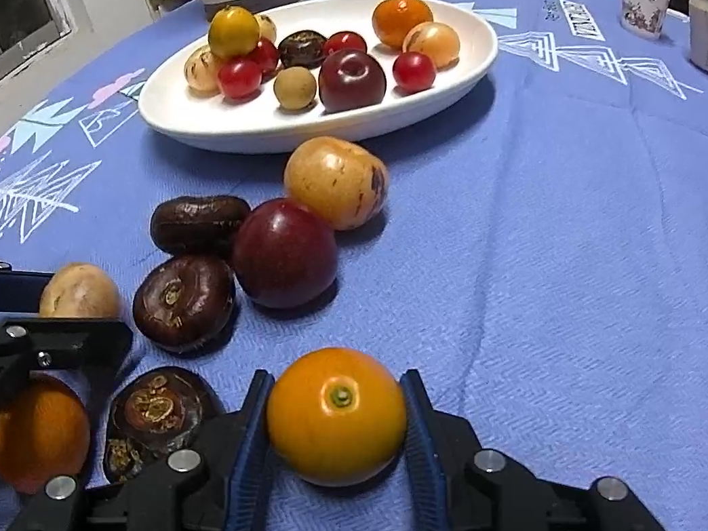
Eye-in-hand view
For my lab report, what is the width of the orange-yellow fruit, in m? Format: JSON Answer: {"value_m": 0.037}
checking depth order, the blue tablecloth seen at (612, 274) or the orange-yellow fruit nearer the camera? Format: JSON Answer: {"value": "orange-yellow fruit"}
